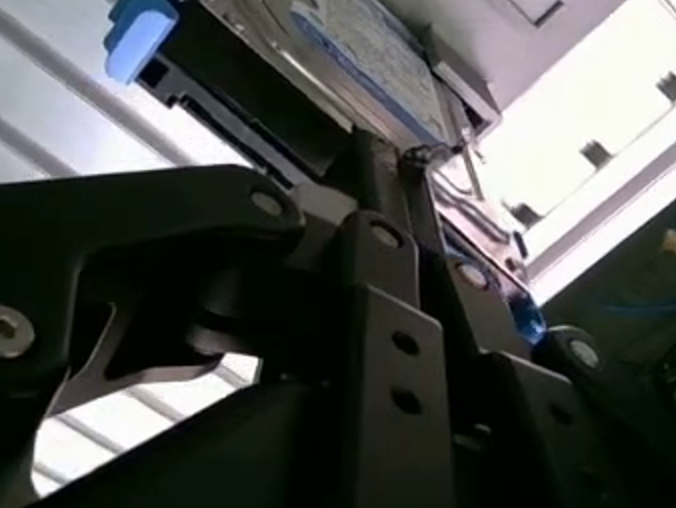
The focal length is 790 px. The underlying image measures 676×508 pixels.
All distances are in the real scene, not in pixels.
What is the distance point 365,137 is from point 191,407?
28.1cm

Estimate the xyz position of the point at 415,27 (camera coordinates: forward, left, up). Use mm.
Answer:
(300, -29, 86)

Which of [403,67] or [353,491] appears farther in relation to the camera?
[403,67]

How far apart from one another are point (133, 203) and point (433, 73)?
0.619ft

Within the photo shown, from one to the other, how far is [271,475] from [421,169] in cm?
9.2

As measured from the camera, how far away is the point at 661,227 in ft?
4.335

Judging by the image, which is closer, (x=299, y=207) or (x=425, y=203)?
(x=299, y=207)

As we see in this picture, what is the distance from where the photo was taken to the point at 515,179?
1.125 feet

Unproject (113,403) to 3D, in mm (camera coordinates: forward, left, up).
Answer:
(407, 116, -77)

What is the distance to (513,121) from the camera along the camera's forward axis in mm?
329

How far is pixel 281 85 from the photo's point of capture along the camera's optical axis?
0.158 meters

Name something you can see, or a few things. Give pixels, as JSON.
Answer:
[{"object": "disk", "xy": [327, 7]}]

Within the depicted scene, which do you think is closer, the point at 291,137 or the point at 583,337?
the point at 583,337

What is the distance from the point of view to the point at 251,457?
0.254 feet

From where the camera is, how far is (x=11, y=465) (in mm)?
75

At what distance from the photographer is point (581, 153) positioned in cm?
33.8

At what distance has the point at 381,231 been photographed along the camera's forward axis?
0.122 m

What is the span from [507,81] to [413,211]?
0.187 metres
